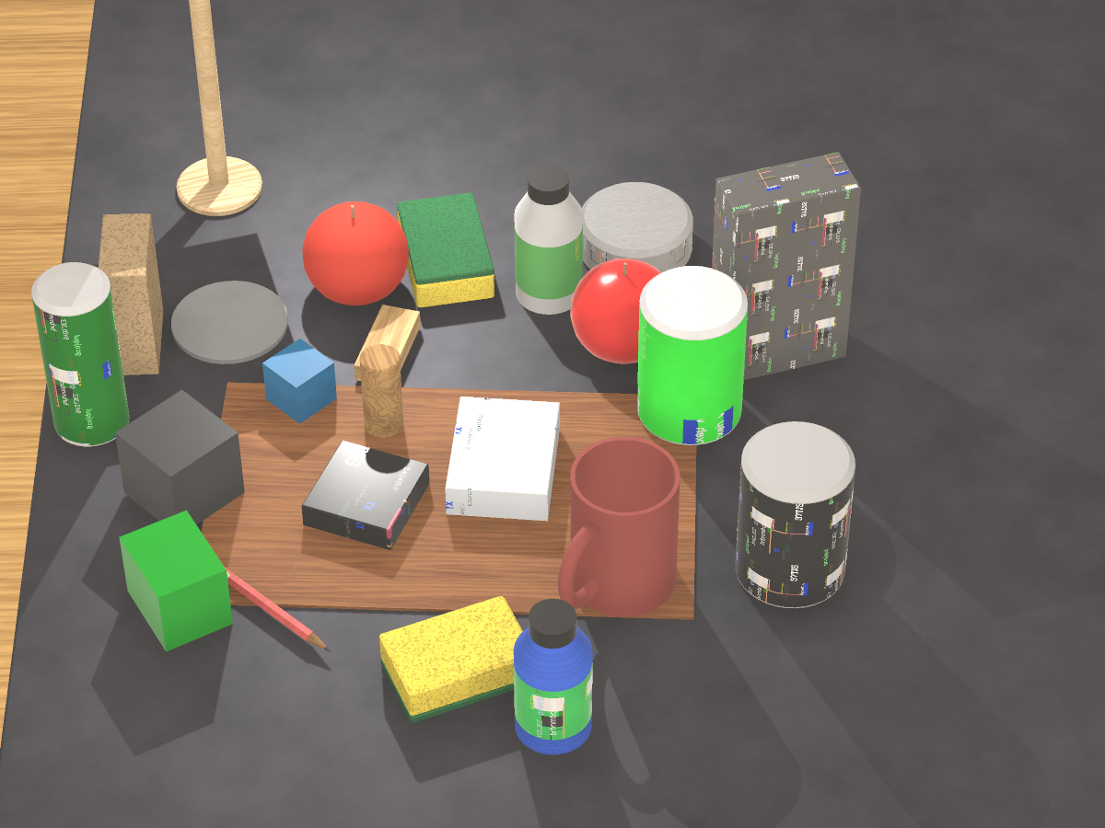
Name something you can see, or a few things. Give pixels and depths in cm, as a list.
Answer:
- mug (622,528): 193.2 cm
- sponge (447,250): 221.1 cm

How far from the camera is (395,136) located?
7.713 feet

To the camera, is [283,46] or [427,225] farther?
[283,46]

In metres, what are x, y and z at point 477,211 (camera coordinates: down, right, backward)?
(-0.152, -0.056, -2.243)

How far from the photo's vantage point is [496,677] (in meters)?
1.935

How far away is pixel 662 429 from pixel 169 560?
364 mm

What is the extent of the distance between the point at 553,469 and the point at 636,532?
161 mm

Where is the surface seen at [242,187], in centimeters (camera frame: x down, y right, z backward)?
(-17.4, -23.7, -229.6)

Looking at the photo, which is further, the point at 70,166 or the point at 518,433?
the point at 70,166

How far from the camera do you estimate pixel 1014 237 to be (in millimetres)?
2263

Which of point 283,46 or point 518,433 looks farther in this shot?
point 283,46

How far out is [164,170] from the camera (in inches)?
91.45

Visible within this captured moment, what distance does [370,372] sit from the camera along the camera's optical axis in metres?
2.067

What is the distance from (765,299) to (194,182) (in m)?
0.477

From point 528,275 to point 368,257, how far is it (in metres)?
0.117

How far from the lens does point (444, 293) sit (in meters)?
2.203

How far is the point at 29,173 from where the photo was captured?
129.67 inches

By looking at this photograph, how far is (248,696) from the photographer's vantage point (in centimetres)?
194.9
